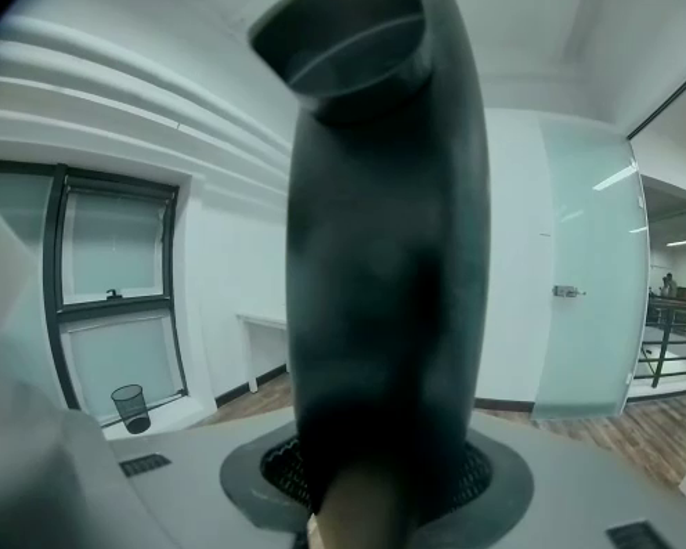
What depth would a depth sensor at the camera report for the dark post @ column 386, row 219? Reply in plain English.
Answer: Somewhere near 4.9 centimeters.
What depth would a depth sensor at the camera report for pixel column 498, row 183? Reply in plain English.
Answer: 124.9 centimeters from the camera.
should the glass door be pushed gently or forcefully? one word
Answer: gently
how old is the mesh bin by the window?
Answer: The photo can't show how old the bin is.
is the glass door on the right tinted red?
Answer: no, it's pale green
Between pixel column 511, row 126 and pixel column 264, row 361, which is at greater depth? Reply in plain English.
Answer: The more distant is pixel column 264, row 361.
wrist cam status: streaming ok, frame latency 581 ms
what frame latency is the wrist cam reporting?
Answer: 581 ms
